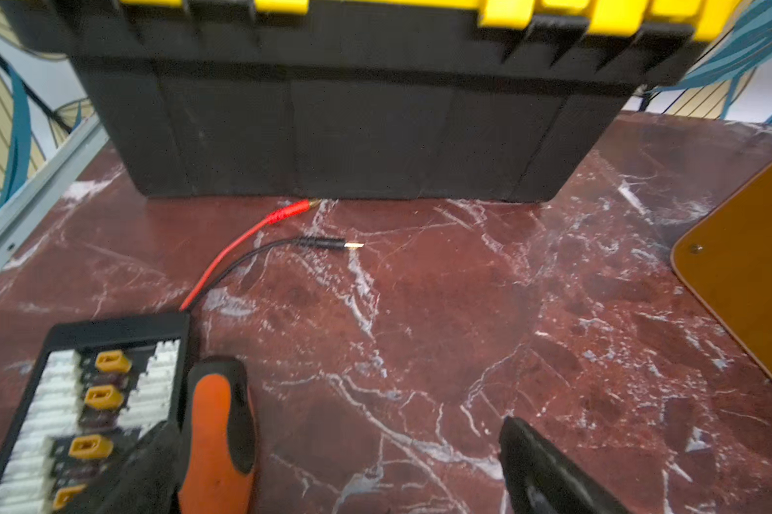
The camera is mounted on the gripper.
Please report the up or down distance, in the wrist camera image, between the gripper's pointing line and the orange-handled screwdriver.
Nudge it 37 mm down.
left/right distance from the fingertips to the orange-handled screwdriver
Estimate: 46 mm left.
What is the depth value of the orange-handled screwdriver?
About 125 mm from the camera.
